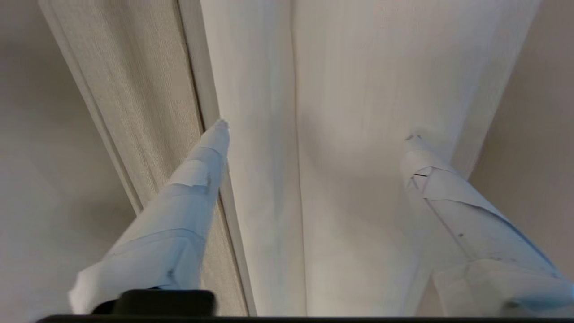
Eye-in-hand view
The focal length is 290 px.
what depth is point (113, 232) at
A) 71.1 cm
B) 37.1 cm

A

